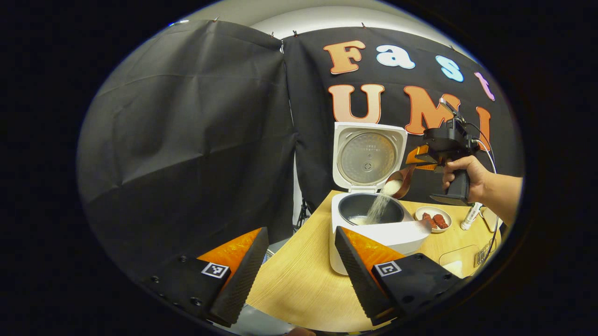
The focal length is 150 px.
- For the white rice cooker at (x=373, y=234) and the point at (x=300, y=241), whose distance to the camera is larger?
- the point at (x=300, y=241)
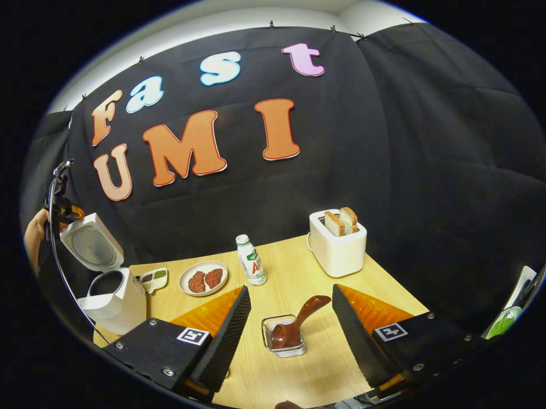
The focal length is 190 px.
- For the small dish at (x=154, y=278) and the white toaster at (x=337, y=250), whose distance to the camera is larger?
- the small dish
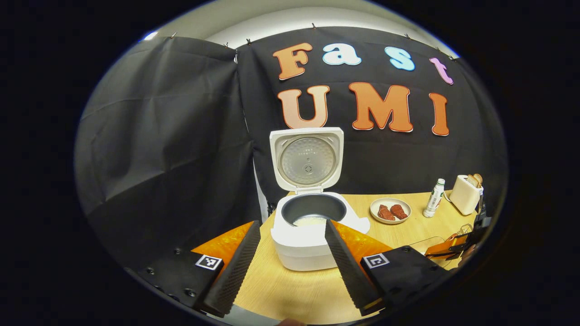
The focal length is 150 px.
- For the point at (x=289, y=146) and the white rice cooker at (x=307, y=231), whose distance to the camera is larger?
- the point at (x=289, y=146)
